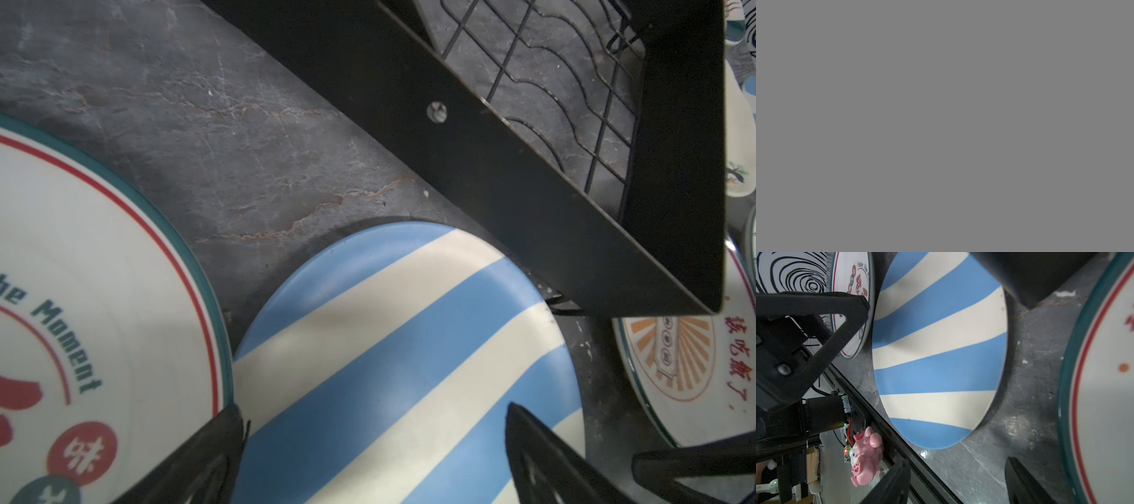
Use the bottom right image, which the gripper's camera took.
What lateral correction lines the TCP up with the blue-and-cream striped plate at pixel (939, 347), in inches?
0.6 in to the left
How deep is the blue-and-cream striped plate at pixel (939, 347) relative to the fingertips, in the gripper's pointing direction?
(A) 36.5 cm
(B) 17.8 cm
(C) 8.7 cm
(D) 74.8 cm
C
